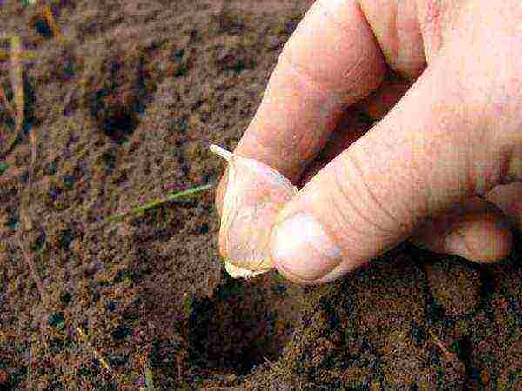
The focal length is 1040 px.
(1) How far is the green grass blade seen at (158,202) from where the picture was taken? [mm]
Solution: 258 mm.
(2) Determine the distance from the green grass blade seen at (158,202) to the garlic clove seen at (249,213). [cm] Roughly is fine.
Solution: 4 cm.
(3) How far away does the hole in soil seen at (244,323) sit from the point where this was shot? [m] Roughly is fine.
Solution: 0.25 m.
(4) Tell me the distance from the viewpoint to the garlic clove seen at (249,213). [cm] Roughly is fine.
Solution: 23 cm.
